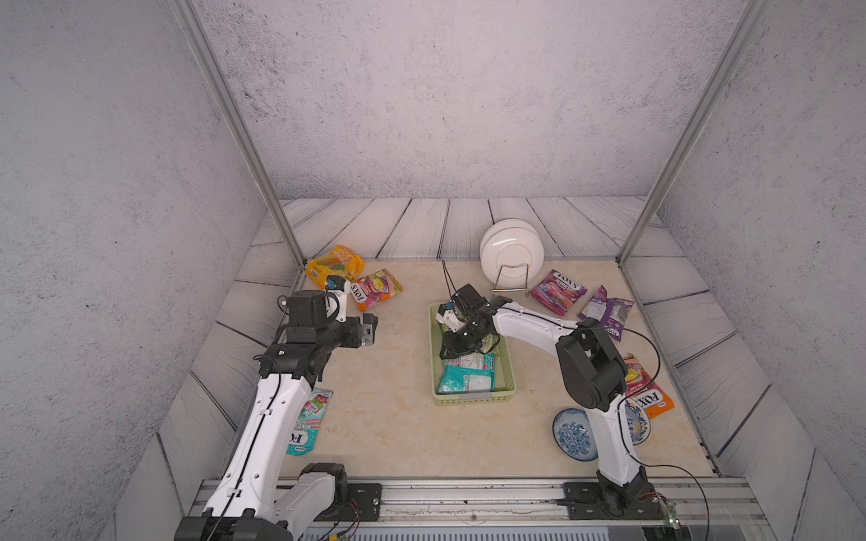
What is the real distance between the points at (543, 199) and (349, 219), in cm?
63.4
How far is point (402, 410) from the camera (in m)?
0.88
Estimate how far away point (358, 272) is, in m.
1.17
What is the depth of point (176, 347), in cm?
69.1
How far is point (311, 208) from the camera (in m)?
1.11
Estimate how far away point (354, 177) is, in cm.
102.4
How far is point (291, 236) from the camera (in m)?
1.16
